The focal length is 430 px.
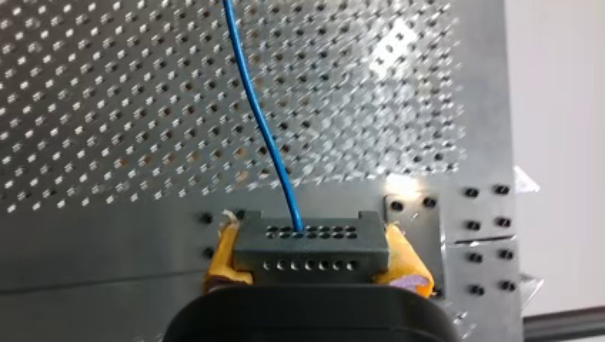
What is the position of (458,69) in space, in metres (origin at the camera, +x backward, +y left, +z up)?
(-0.391, -0.140, 0.103)

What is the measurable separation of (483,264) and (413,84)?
17.7 cm

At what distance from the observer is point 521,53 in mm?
415

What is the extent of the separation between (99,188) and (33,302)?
0.360 ft

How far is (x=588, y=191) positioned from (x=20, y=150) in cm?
53.1

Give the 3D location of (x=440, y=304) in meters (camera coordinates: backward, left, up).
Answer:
(-0.394, -0.124, -0.111)

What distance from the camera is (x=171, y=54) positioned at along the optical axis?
366mm

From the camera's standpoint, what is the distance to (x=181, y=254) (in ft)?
1.221

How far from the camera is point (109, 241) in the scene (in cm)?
36.6

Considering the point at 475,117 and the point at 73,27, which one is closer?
the point at 73,27

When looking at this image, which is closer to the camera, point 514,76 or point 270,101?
point 270,101

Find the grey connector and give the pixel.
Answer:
(311, 238)

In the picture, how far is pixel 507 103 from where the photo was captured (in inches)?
15.62

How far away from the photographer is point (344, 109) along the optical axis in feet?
1.253

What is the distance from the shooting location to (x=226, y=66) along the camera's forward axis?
1.215 ft

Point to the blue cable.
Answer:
(261, 121)

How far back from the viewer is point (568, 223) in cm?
43.8

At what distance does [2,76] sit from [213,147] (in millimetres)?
180
